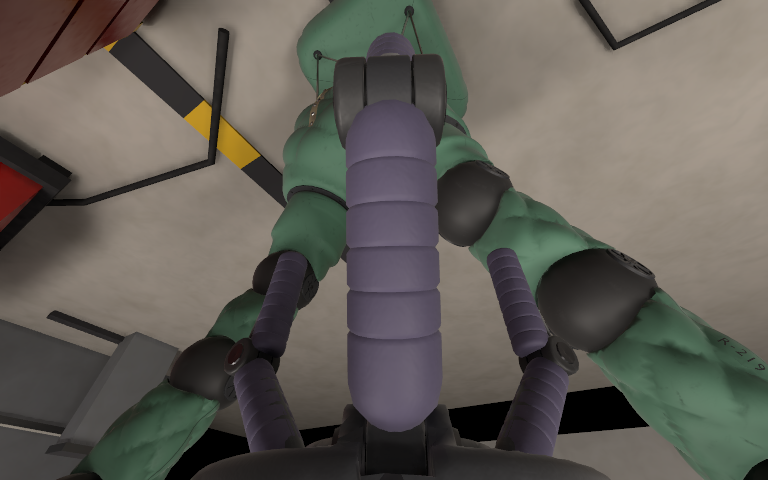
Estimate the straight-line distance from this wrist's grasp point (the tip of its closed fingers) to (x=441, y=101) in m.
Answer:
0.089

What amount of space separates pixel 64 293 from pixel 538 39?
11.138 ft

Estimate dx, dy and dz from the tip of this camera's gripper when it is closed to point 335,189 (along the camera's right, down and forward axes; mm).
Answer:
(-97, -84, 465)

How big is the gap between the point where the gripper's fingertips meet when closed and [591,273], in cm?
24.4

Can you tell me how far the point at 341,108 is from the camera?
44 millimetres

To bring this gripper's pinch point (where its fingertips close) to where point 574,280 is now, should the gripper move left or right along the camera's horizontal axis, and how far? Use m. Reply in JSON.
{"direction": "right", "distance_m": 0.173}

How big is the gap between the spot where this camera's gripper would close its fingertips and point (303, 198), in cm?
50.1

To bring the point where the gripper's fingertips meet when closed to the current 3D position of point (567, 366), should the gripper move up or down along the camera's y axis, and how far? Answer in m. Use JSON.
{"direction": "down", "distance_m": 0.056}

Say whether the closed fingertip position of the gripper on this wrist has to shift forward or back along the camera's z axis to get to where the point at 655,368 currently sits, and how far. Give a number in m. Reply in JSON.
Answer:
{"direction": "forward", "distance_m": 0.104}

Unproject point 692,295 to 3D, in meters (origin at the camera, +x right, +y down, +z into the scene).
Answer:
(2.123, 0.382, 2.155)

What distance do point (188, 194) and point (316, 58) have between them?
43.21 inches

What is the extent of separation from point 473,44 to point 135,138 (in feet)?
4.827

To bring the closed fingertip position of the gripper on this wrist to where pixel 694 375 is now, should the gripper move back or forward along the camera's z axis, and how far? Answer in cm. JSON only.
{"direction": "forward", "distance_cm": 8.6}

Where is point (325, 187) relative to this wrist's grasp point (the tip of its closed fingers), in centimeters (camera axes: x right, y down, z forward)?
(-11.6, -8.8, 46.4)

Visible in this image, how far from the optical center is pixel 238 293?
2298 mm

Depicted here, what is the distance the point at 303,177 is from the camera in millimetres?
602

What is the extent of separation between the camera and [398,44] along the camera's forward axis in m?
0.076

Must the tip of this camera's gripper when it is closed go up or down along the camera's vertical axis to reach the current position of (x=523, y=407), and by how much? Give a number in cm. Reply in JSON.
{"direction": "down", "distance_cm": 6.3}

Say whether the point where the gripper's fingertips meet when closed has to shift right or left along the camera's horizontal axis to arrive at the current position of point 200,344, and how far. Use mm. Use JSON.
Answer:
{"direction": "left", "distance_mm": 263}

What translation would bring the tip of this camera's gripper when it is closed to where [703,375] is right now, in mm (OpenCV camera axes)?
(216, 106, 84)
